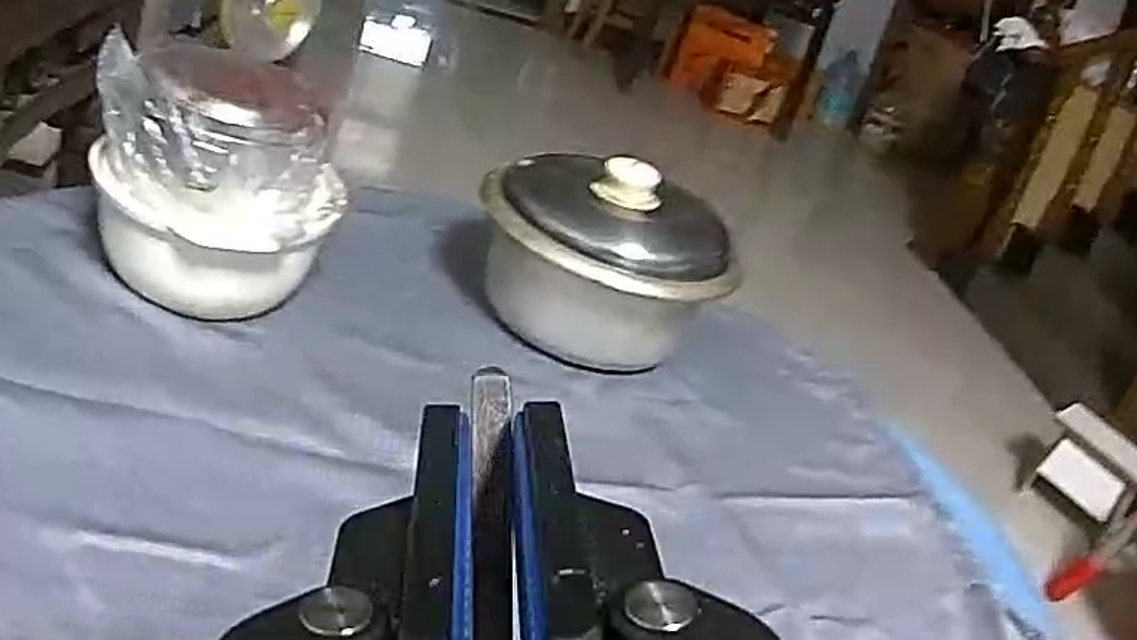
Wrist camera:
the grey cloth at (x=42, y=466) is the destination; in depth from the camera, the metal pot at (x=605, y=257) goes closer
For the grey cloth at (x=42, y=466) versus the metal pot at (x=605, y=257) in the camera frame, the vertical direction is down.
Which way the metal pot at (x=605, y=257) moves to reach the grey cloth at (x=42, y=466), left or right in the image: left.
For the white bowl at (x=216, y=285) to be centred across the width of the image, it must move to the right.
In this shot, the vertical image direction of the white bowl at (x=216, y=285) with respect to the grey cloth at (x=42, y=466) is up.
